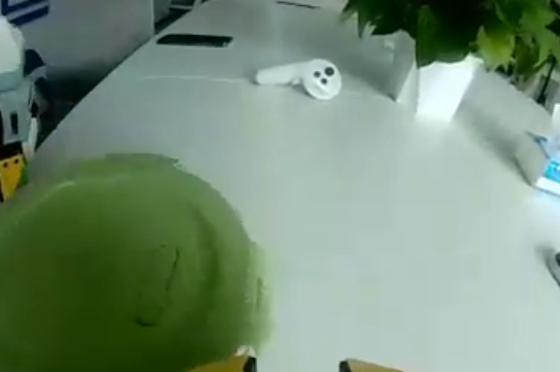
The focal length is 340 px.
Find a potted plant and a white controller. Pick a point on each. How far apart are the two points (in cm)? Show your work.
Potted plant: at (460, 15), depth ≈ 36.7 cm
White controller: at (319, 75), depth ≈ 48.7 cm
Offset across the image ≈ 19.8 cm
Depth offset = 48.7 − 36.7 = 12.0 cm
Total distance = √(offset across the image² + depth offset²) = √(19.8² + 12.0²) = 23.2 cm
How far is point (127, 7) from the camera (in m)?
1.031
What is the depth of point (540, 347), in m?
0.212
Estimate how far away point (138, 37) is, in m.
1.118
